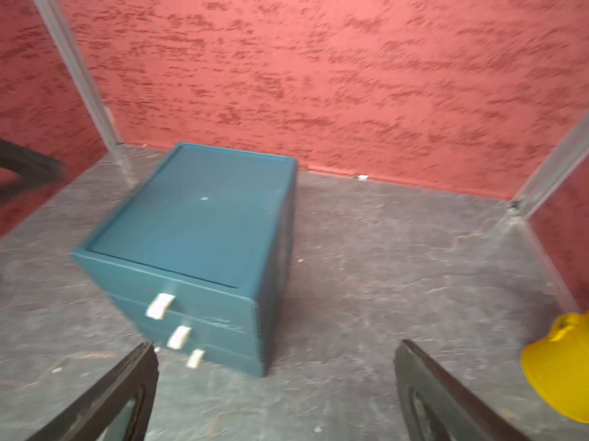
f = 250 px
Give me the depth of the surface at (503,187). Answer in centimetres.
67.6 centimetres
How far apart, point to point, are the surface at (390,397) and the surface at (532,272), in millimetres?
385 millimetres
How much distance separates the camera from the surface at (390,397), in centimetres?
36.1 centimetres
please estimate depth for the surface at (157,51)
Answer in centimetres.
58.6 centimetres
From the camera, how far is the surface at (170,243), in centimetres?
23.5 centimetres
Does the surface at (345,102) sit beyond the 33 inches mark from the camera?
no
